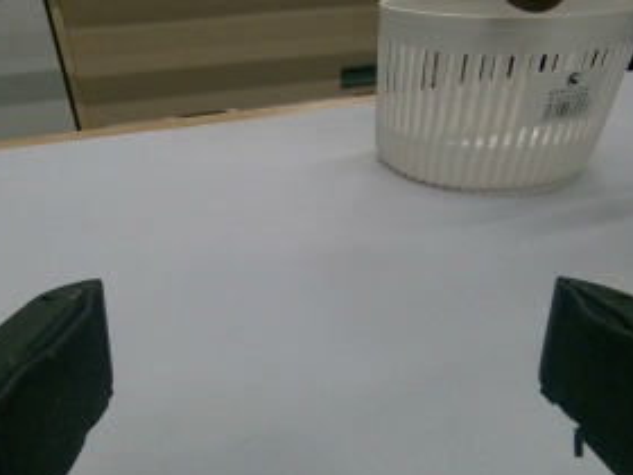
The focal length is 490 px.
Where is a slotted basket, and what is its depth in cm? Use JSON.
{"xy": [505, 96], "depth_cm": 27.0}
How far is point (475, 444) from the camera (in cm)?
15.9
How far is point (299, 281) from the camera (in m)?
0.24
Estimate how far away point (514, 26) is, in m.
0.25
